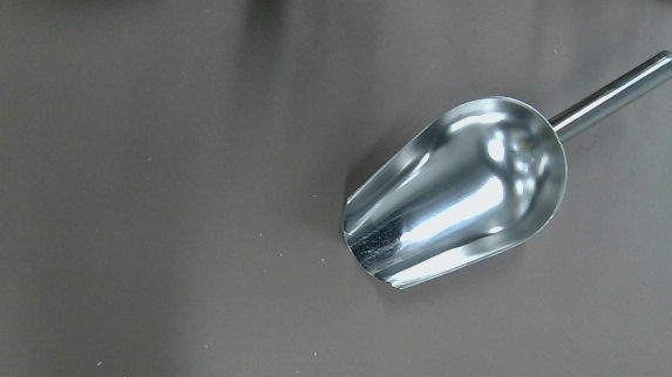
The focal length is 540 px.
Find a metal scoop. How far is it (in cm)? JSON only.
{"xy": [475, 184], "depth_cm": 35.7}
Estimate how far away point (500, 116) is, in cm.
34.9
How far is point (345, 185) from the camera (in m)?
0.367
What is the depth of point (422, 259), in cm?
35.5
